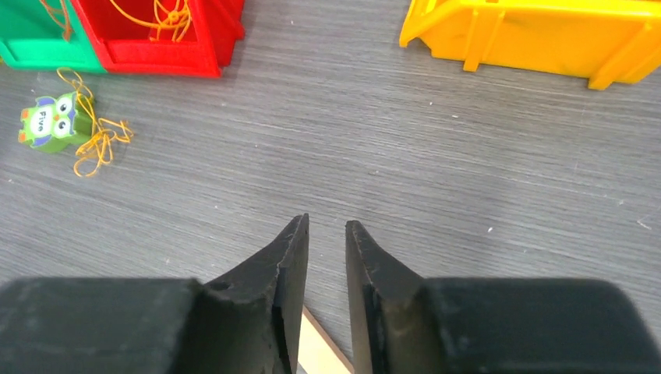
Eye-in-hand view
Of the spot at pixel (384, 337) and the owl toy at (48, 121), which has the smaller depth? the spot at pixel (384, 337)
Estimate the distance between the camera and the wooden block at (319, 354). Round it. about 23 cm
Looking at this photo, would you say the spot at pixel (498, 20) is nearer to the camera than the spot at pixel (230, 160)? yes
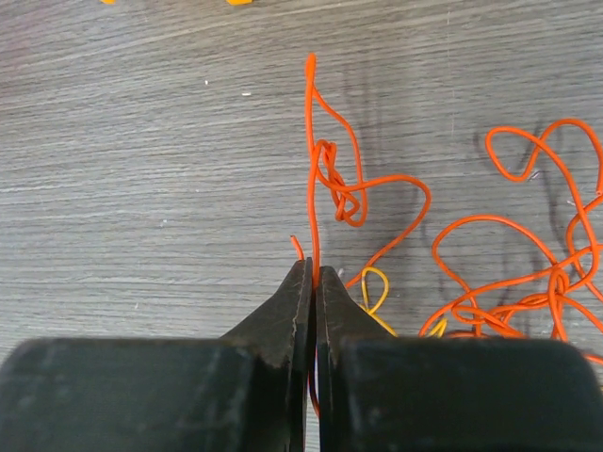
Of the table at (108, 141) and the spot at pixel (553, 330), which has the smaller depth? the spot at pixel (553, 330)
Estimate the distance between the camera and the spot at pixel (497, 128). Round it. about 15 cm
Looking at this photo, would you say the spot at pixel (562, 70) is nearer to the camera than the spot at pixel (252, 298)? yes
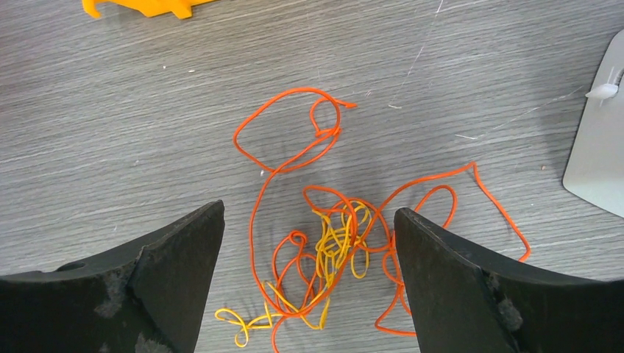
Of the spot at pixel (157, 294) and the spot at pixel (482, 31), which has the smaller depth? the spot at pixel (157, 294)
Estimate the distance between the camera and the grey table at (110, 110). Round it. about 23 cm
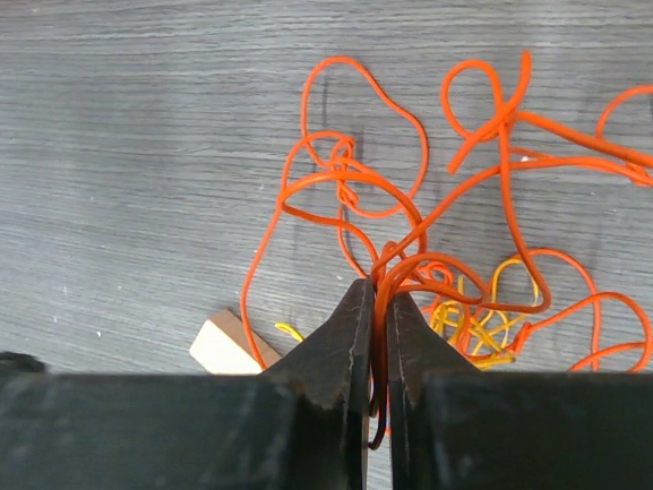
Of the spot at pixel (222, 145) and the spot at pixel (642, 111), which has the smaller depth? the spot at pixel (642, 111)
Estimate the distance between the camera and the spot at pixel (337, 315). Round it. about 11 cm
